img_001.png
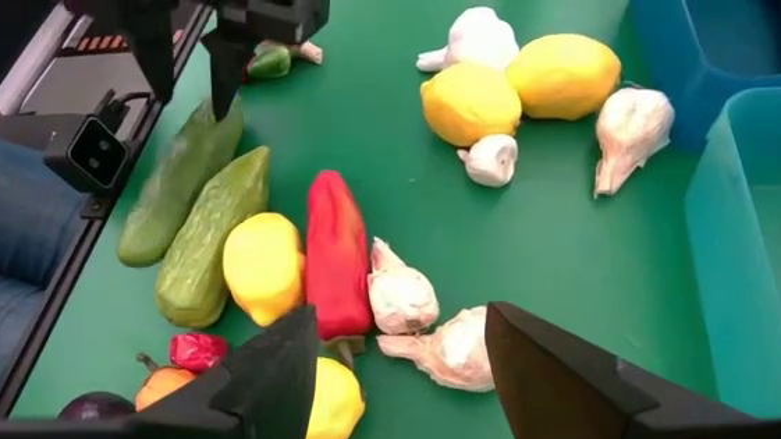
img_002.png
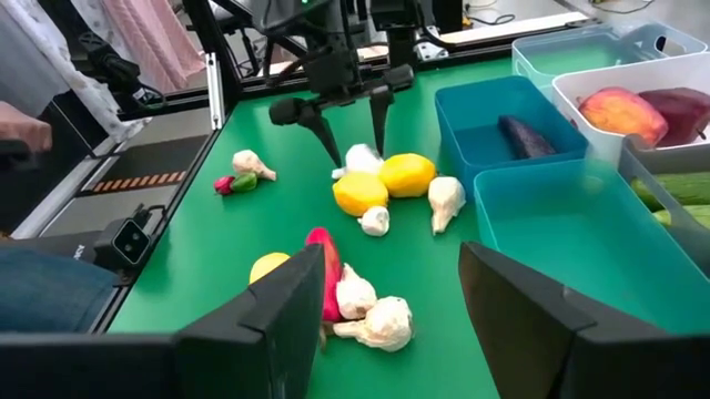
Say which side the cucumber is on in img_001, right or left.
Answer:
Left
